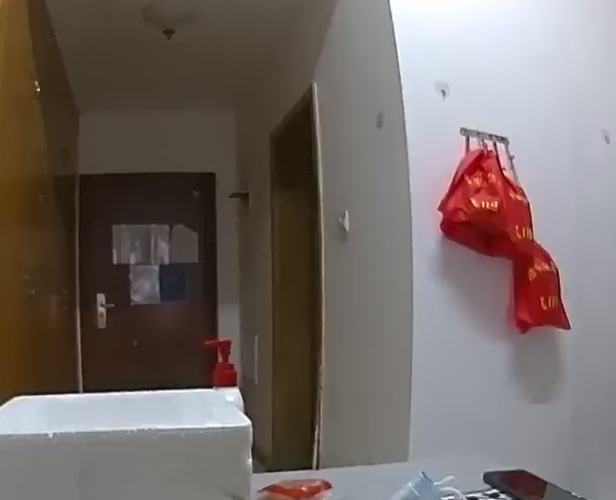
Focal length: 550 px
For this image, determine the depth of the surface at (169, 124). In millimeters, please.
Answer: 4166
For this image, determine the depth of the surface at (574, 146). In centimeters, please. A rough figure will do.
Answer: 195
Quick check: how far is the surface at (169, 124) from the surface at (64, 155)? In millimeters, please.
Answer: 1146
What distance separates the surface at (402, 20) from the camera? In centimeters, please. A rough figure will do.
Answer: 177
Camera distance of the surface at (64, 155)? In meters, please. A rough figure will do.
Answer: 3.17
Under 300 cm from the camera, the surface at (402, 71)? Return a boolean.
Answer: True
